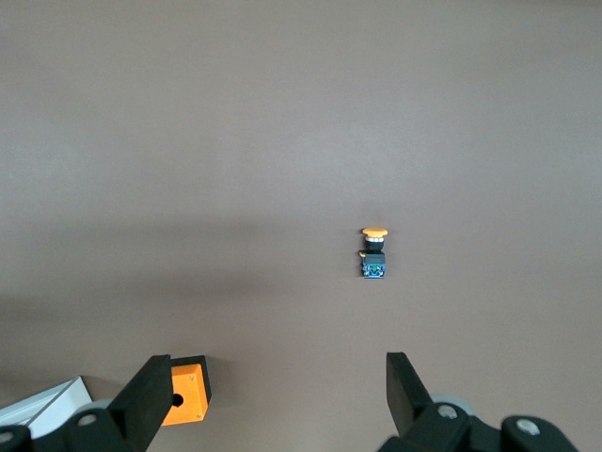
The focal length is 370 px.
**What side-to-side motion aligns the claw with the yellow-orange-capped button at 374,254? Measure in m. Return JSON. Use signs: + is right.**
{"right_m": 0.127}

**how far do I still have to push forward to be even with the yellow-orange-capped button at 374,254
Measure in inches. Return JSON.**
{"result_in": 15.9}

